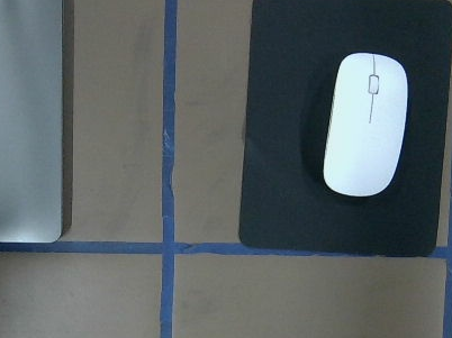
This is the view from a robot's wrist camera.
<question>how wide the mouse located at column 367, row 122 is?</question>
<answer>I'd put it at 5.9 cm.</answer>
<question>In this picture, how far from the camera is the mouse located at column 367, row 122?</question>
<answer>The mouse located at column 367, row 122 sits about 40.6 cm away.</answer>
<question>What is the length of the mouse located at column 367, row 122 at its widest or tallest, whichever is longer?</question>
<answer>It's about 11.2 cm long.</answer>
